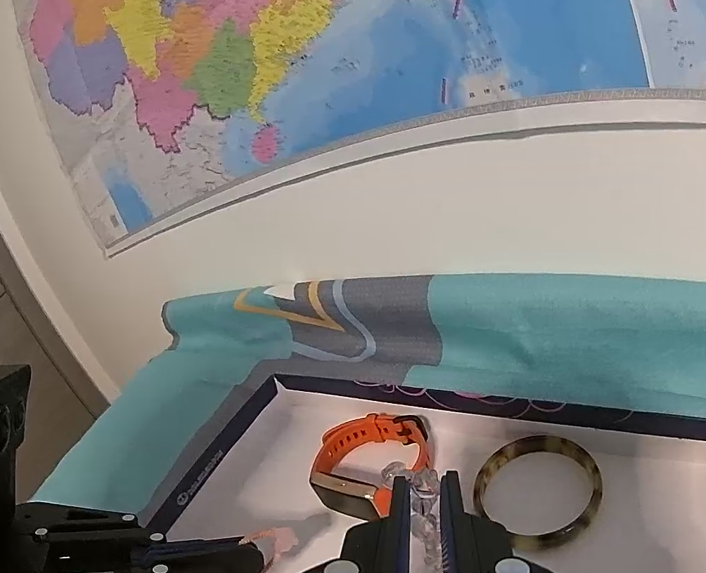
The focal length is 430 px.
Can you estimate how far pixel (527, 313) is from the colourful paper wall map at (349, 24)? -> 22.2 centimeters
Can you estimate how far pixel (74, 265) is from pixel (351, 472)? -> 92.1 centimeters
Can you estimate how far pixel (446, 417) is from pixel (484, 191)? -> 14.1 centimeters
